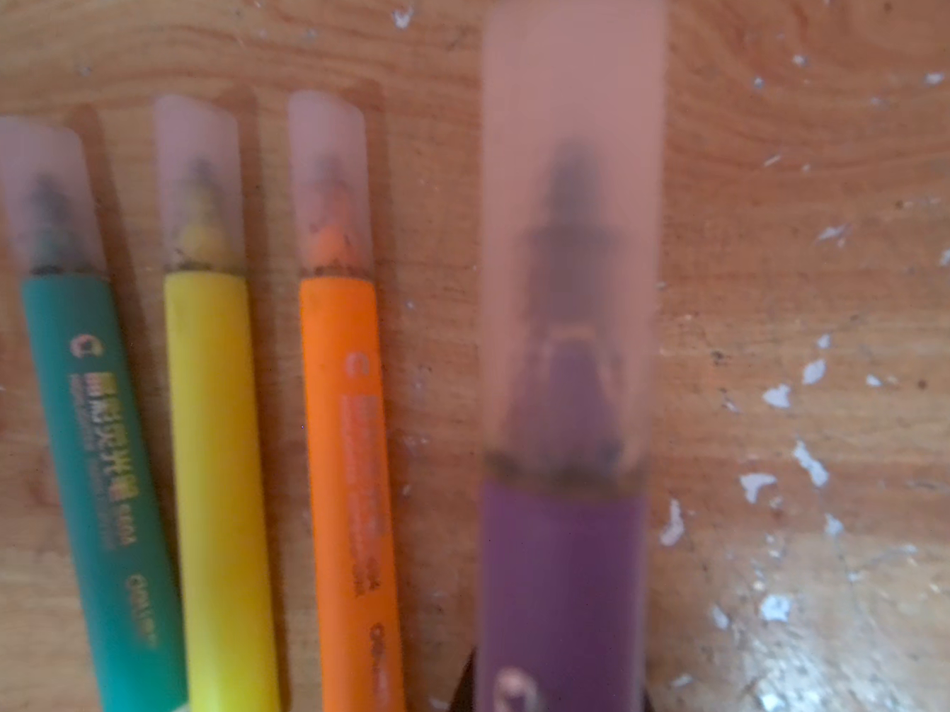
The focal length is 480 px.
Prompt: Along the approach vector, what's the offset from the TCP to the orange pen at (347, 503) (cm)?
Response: The orange pen at (347, 503): 1.1 centimetres.

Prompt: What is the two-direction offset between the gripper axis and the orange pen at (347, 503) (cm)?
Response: The gripper should go 3.7 centimetres left and 2.2 centimetres up.

